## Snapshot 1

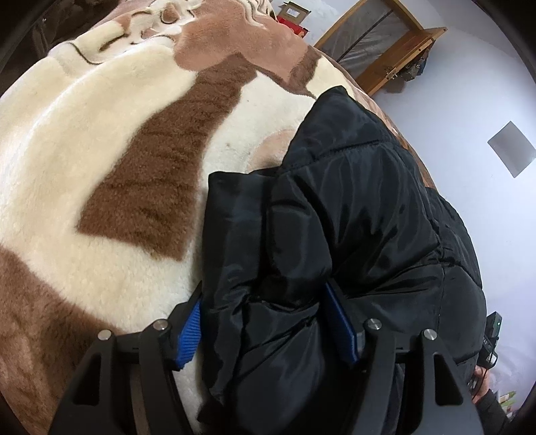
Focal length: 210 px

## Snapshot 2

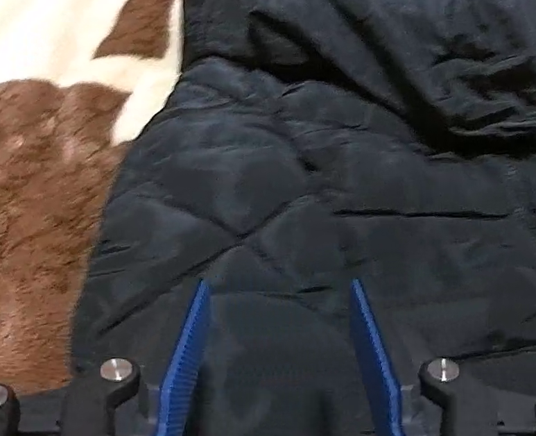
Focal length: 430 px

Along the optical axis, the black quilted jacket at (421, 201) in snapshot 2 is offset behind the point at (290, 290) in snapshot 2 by 47mm.
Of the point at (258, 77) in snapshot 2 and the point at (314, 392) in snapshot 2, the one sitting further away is the point at (258, 77) in snapshot 2.
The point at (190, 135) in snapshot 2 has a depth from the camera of 238mm.
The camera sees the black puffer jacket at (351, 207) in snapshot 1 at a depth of 105mm.
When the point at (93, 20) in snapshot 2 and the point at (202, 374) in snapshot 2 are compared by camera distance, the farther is the point at (93, 20) in snapshot 2.
